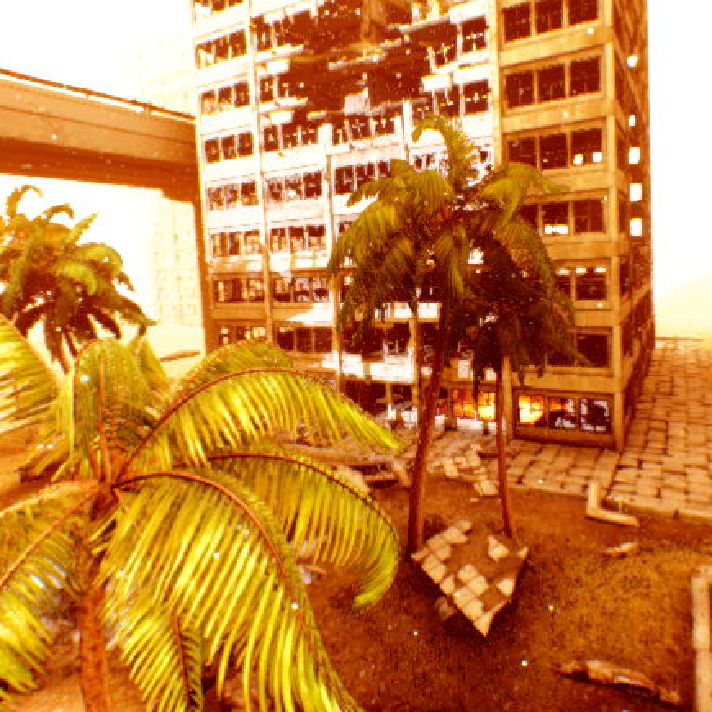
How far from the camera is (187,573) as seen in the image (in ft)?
13.5

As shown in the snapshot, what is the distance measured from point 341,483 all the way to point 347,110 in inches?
1275

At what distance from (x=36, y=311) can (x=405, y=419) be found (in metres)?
19.0

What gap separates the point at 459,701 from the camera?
1191 cm

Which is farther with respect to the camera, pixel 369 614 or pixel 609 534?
pixel 609 534

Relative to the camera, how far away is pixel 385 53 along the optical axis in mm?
27613

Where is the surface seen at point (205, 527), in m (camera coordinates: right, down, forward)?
(-1.09, 1.24, 4.22)

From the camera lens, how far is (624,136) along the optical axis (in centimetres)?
2417

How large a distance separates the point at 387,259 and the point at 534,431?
52.2 ft

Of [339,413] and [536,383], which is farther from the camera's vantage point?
[536,383]

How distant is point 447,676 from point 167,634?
9.81 metres

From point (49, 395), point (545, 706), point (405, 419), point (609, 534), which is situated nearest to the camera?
point (49, 395)

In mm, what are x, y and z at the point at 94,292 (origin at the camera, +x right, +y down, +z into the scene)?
(-11711, -3078, 24764)

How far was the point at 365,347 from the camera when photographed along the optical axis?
114 ft

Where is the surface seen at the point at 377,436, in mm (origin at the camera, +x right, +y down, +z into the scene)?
(244, 776, 5450)

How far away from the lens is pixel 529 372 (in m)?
24.6

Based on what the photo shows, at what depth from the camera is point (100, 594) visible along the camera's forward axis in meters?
5.91

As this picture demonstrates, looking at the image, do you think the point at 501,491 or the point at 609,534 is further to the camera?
the point at 609,534

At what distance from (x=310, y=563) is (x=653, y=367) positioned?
31624 mm

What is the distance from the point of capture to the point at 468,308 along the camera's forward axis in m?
14.6

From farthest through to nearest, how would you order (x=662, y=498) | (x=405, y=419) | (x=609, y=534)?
(x=405, y=419), (x=662, y=498), (x=609, y=534)

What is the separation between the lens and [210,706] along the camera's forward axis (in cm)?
1159

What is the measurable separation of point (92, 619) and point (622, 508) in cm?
1748
